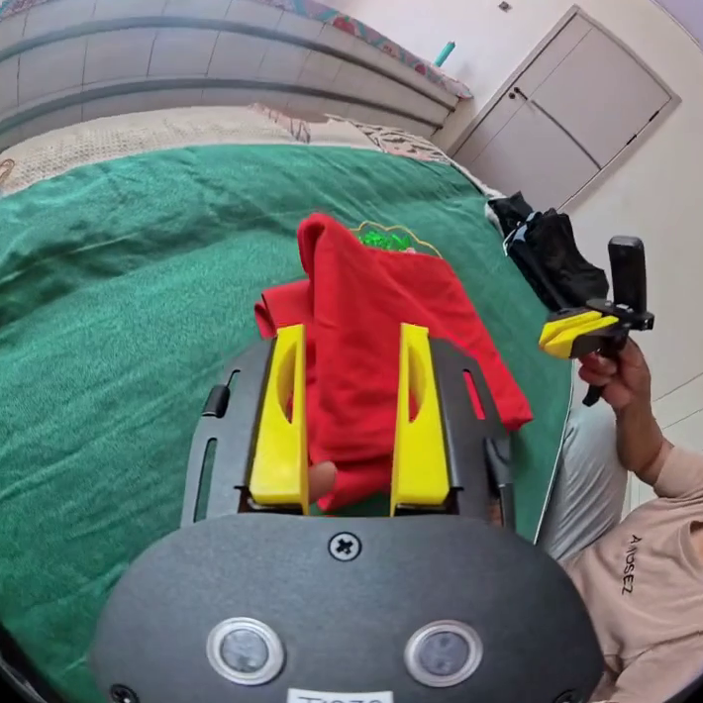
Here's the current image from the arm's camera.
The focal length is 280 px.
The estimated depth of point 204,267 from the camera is 33.4 cm.
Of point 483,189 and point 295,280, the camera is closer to point 295,280.
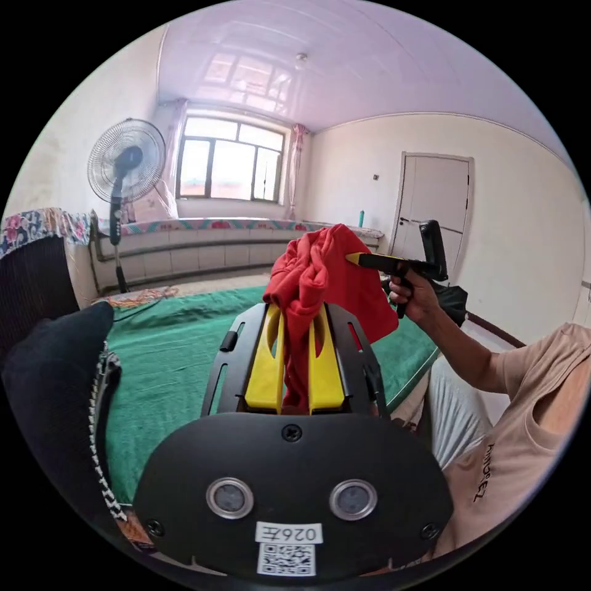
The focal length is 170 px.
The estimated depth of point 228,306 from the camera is 89.1 cm.
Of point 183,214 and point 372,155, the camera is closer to point 372,155.
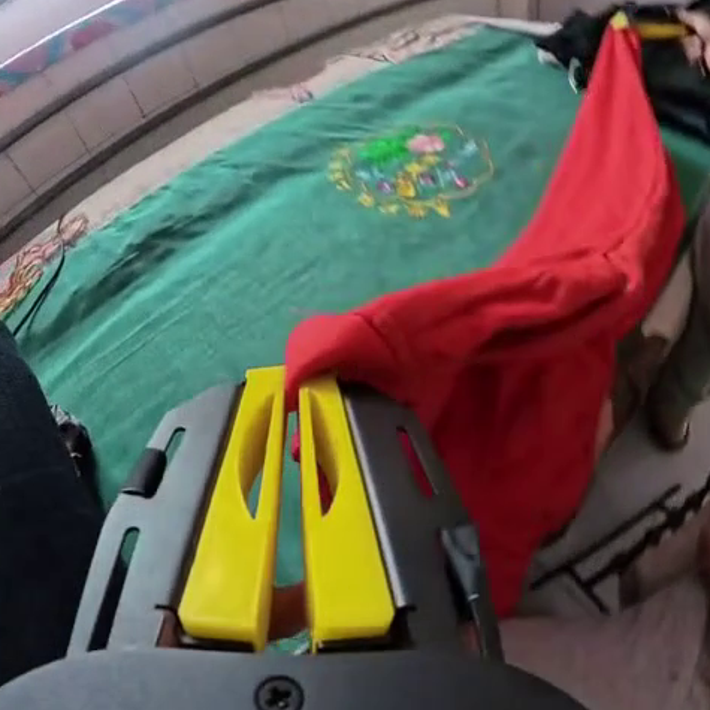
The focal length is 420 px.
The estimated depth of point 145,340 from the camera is 69.6 cm.
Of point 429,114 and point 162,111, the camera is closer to point 429,114.
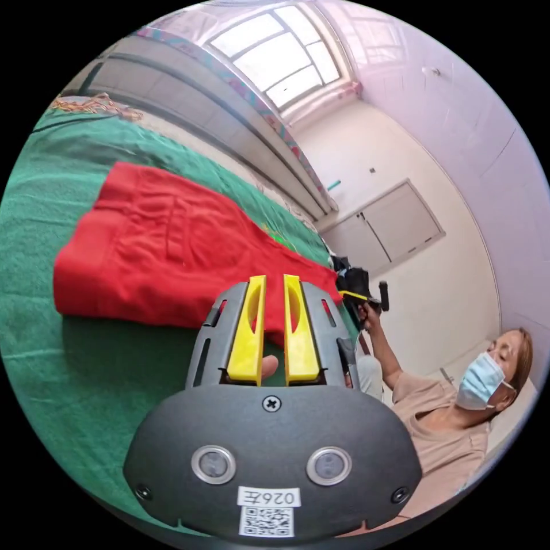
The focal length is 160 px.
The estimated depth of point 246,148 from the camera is 133.7 cm.
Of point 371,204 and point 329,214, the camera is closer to point 371,204.
